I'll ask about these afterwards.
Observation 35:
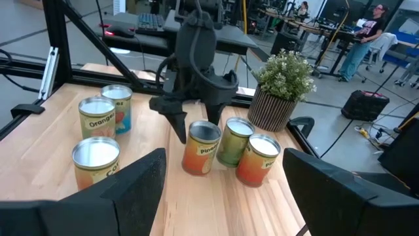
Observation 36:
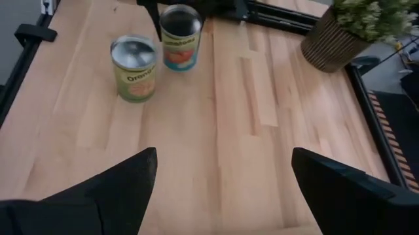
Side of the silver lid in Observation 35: left.
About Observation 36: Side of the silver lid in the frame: left.
